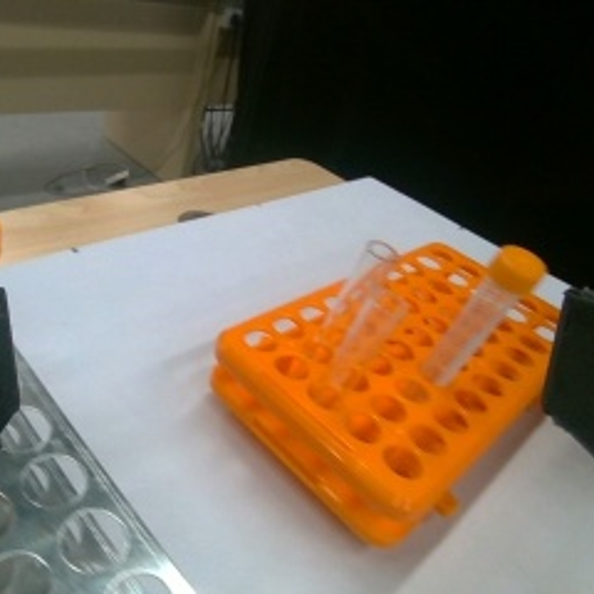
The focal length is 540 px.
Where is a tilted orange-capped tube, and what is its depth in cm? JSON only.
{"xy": [483, 308], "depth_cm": 24.3}
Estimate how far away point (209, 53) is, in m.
1.75
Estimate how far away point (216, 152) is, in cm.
194.4
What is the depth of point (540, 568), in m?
0.26
